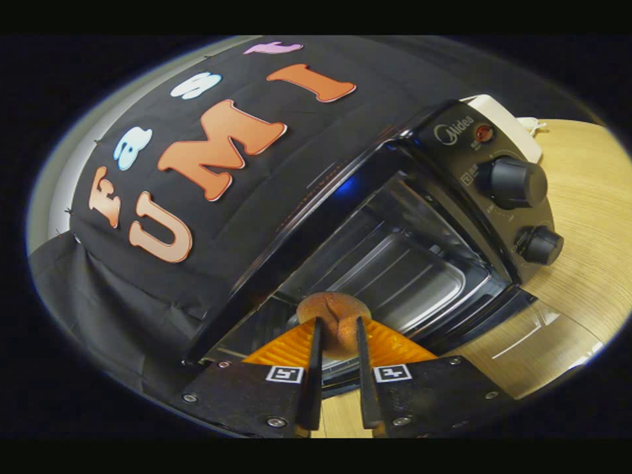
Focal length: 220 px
(1) Depth estimate for pixel (436,255), please. Roughly is fine.
Solution: Roughly 17 centimetres.
(2) camera to pixel (426,256) distance pls
Roughly is fine.
Solution: Roughly 18 centimetres.
(3) I want to know how far pixel (489,160) is from the camera. Roughly is fine.
Solution: Roughly 8 centimetres.
(4) Ranking pixel (520,240) and pixel (347,372) by distance from the camera, which comes out farther?
Solution: Pixel (347,372).
(5) In three-dimensional space, how far apart are pixel (489,160) and pixel (436,255)? Roughly is fine.
Solution: Roughly 11 centimetres.
(6) What depth does the camera see pixel (447,362) at? Roughly is fine.
Solution: Roughly 6 centimetres.
(7) How far away from the viewer does pixel (484,315) sit? Roughly is fine.
Solution: Roughly 12 centimetres.
